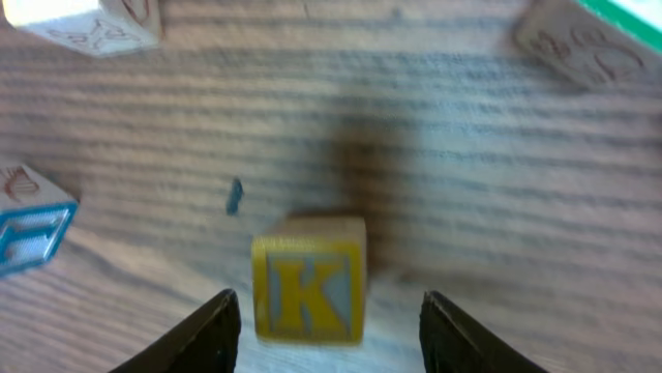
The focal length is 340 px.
Q1. Give me the depth of point column 393, row 216. Answer in m.
A1. About 0.115 meters.

Q2. Where along the depth axis is point column 525, row 227, counting from the camera? Answer in m.
A2. About 0.109 meters.

Q3. Let me know the depth of point column 389, row 190. Answer in m.
A3. About 0.115 meters.

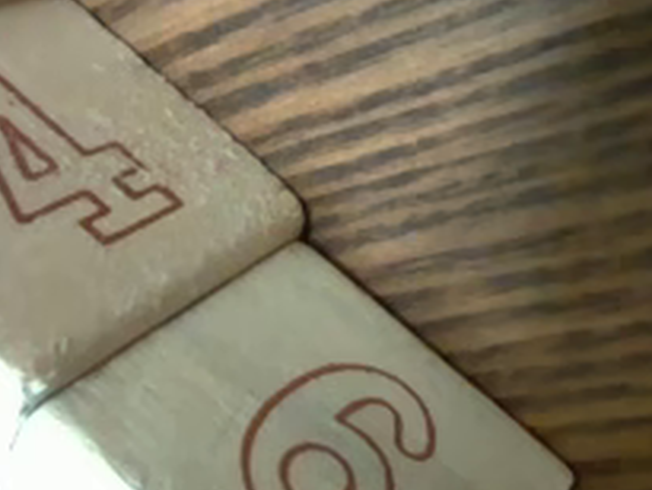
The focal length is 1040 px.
Q4. Give me the depth of point column 287, row 103. Answer in m.
A4. About 0.085 meters.

Q5. Where along the depth axis is point column 227, row 36, counting from the camera? Answer in m.
A5. About 0.086 meters.

Q6. Let me know the depth of point column 430, row 221. Answer in m.
A6. About 0.081 meters.

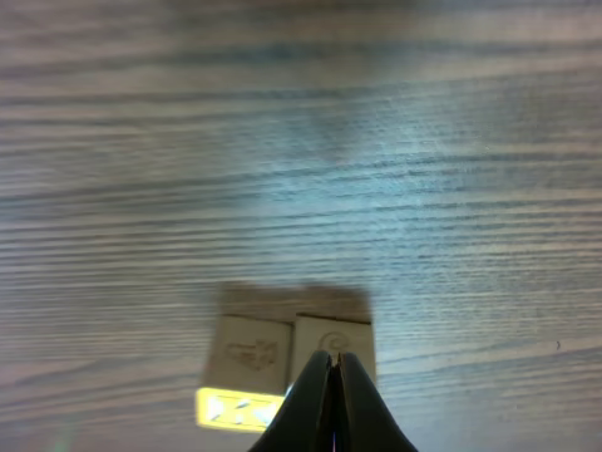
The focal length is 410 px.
Q7. Give me the depth of point column 496, row 178. Answer in m.
A7. About 0.112 meters.

Q8. Where along the depth axis is point column 201, row 301, counting from the camera? Answer in m.
A8. About 0.158 meters.

Q9. Let me know the depth of point column 36, row 344. Answer in m.
A9. About 0.185 meters.

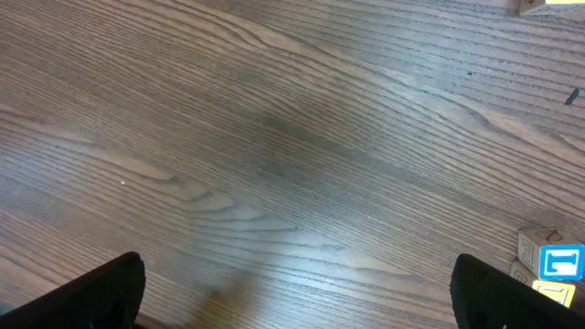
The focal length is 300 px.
Q10. Give me the depth of point column 143, row 98. Answer in m.
A10. About 0.285 meters.

Q11. Where along the depth axis is point column 318, row 100, counting from the camera? Answer in m.
A11. About 0.261 meters.

Q12. Let me know the depth of point column 499, row 49. Answer in m.
A12. About 0.230 meters.

